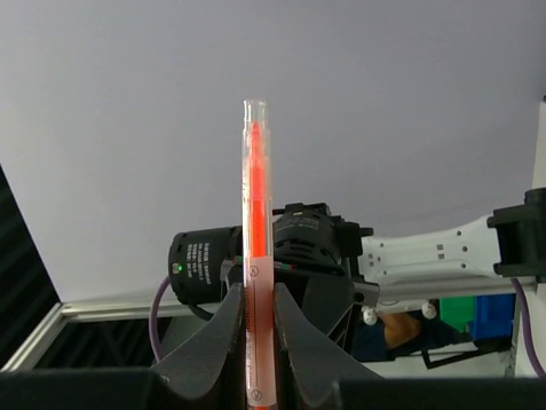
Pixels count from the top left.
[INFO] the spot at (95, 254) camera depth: 88.8 centimetres
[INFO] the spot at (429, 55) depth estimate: 64.9 centimetres
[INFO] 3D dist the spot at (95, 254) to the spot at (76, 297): 13.2 centimetres
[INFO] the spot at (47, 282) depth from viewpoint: 277.0 centimetres
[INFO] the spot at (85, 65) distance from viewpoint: 72.0 centimetres
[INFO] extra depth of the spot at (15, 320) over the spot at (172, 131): 168.6 centimetres
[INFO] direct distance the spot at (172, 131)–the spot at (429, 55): 41.2 centimetres
